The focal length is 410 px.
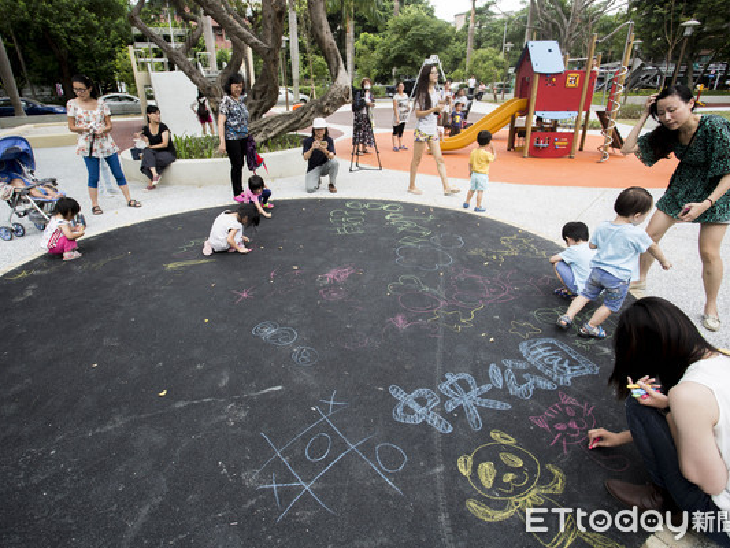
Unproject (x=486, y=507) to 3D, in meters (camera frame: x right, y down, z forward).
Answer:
(0.55, 1.06, 1.87)

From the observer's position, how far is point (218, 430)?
7.47 feet

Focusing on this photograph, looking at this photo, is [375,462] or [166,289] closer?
[375,462]

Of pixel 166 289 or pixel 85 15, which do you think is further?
pixel 85 15

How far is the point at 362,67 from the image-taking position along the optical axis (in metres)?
36.9

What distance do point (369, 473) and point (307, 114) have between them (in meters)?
7.94

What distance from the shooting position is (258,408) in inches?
95.5

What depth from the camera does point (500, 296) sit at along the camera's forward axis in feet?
11.8

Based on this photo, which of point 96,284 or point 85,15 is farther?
point 85,15

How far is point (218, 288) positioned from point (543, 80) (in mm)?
9153

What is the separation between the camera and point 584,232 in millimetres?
3412

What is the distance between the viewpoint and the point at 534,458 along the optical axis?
6.88ft

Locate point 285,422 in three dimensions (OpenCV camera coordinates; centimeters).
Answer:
(-45, 84, 233)

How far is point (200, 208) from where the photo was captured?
6030mm

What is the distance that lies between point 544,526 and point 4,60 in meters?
20.6

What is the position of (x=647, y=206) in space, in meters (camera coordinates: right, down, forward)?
(1.89, -0.46, 2.77)

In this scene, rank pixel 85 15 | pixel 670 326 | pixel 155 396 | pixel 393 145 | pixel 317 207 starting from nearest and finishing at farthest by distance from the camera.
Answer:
pixel 670 326
pixel 155 396
pixel 317 207
pixel 393 145
pixel 85 15

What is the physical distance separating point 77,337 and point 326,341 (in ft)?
6.21

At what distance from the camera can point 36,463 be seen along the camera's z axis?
210 cm

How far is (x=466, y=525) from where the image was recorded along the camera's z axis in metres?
1.80

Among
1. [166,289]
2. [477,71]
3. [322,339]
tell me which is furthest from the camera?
[477,71]

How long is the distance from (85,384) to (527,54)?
11.1 metres

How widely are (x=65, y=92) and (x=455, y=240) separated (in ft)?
105
